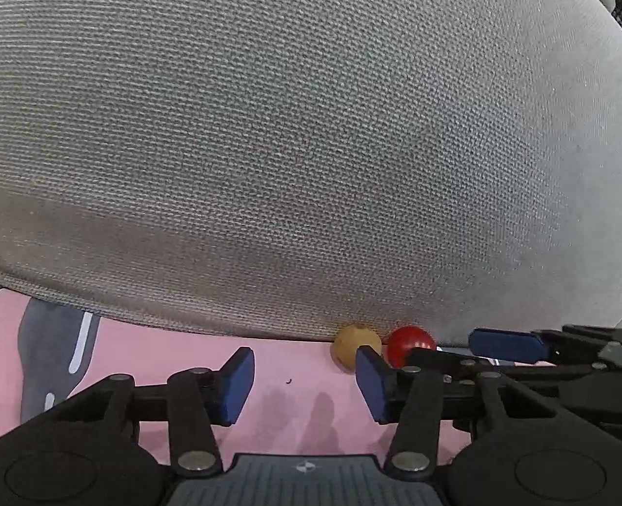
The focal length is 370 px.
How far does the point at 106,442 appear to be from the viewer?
0.190ft

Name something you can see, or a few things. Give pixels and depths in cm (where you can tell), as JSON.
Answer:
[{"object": "small tan round fruit", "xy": [354, 341]}, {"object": "red cherry tomato", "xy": [411, 343]}, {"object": "pink cloth", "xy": [157, 372], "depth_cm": 16.9}]

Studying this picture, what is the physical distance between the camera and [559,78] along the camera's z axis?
0.151m

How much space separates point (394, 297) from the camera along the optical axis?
212 millimetres

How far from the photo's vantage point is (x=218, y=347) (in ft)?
0.632

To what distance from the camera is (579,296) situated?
25.7 cm

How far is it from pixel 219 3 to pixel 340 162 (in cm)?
8.6

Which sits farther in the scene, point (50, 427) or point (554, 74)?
point (554, 74)

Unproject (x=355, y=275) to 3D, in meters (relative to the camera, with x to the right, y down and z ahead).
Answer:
(0.024, 0.012, 0.197)

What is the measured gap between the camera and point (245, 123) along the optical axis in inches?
5.56

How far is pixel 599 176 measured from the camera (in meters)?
0.190

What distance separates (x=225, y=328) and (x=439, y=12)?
0.651 ft

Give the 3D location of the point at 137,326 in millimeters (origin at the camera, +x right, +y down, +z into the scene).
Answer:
(-95, 40, 182)

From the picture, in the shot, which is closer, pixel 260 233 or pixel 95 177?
pixel 95 177

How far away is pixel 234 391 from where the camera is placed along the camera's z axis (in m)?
0.102

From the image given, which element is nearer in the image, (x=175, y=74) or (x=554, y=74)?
(x=175, y=74)

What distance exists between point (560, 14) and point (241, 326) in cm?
26.2

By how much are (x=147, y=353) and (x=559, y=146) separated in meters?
0.260
